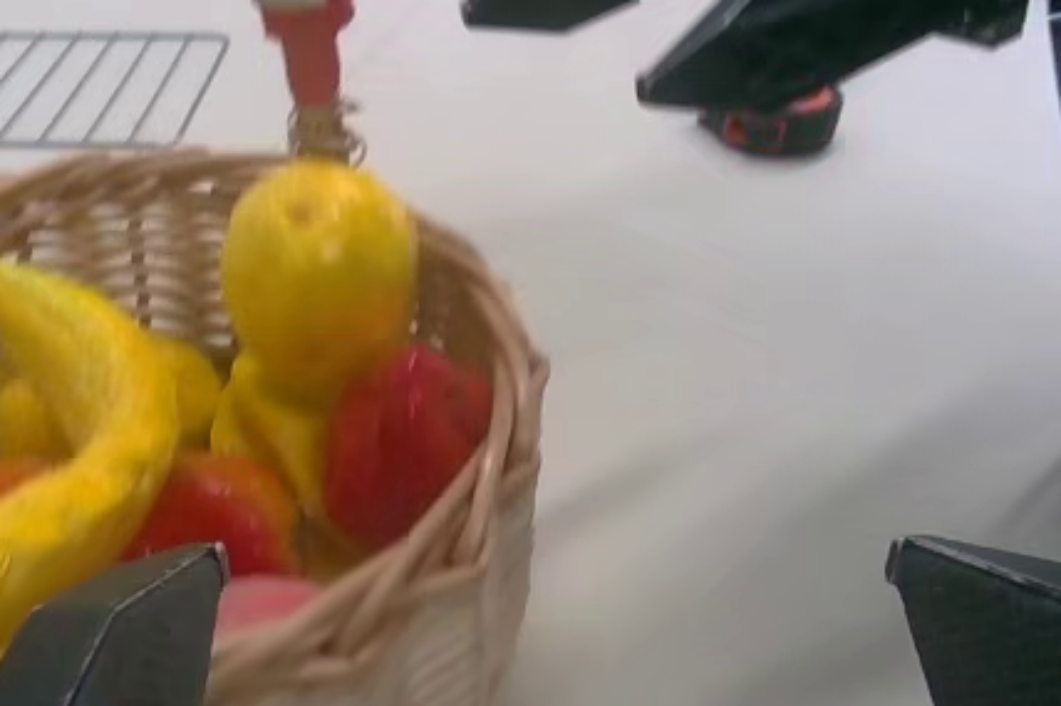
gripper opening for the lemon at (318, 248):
1.9 inches
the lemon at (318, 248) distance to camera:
9.3 inches
